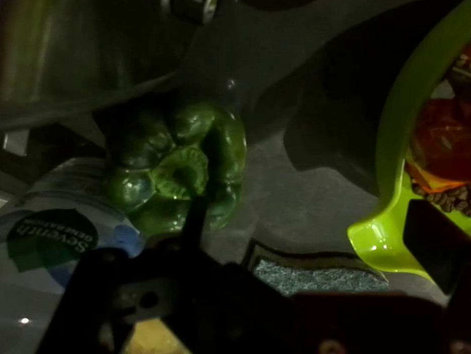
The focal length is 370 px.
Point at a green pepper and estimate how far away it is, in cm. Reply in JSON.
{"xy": [175, 141], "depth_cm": 18.5}
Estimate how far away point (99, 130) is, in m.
0.27
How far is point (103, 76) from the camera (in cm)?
11.3
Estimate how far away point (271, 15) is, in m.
0.23
